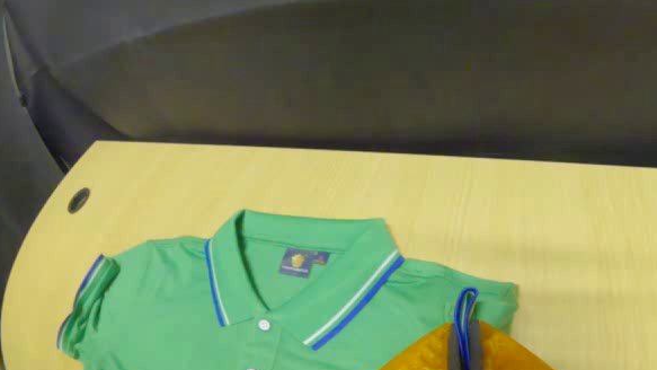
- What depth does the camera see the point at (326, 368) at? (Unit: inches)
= 8.7
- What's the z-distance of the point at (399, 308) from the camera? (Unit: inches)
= 9.2
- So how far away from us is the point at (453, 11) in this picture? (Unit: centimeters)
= 24.0
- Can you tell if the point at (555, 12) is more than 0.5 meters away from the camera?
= No.
